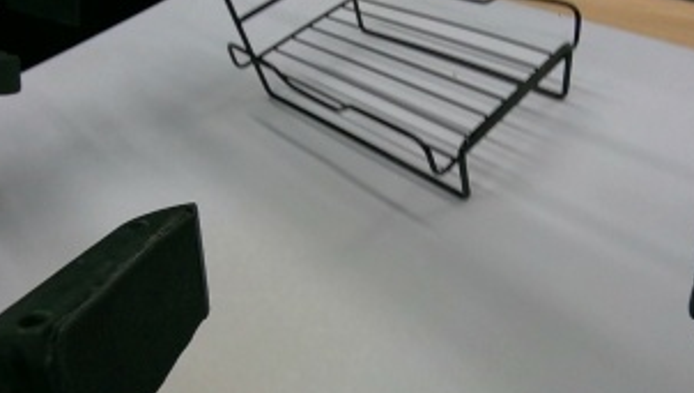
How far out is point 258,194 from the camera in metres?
0.328

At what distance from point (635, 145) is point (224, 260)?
0.249 metres

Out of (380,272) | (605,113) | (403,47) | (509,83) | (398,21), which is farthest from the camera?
(398,21)

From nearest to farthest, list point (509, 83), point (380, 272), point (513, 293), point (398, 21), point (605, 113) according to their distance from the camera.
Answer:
point (513, 293) → point (380, 272) → point (605, 113) → point (509, 83) → point (398, 21)

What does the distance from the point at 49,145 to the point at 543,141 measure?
0.384 meters

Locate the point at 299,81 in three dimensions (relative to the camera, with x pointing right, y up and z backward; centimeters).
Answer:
(-3.7, 9.3, -40.7)

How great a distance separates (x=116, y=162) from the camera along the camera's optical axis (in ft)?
1.285

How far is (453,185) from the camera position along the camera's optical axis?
0.292 metres

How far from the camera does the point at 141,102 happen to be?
1.454 feet

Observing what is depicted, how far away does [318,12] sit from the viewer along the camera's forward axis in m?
0.481

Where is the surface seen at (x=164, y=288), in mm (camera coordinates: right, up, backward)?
(-28, -14, -81)

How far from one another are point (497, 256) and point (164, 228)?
201 mm

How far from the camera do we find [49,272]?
32.7 centimetres

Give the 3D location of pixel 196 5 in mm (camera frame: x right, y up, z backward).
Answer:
(-162, 208, -558)

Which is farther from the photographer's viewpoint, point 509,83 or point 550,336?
point 509,83

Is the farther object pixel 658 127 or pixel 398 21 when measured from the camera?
pixel 398 21

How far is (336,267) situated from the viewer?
10.74 inches

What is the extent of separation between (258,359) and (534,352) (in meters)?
0.129

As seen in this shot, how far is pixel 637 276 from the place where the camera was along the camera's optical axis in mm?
224

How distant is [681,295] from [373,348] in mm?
143

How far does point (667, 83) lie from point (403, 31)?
21.1 centimetres

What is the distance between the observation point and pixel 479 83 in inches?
13.75
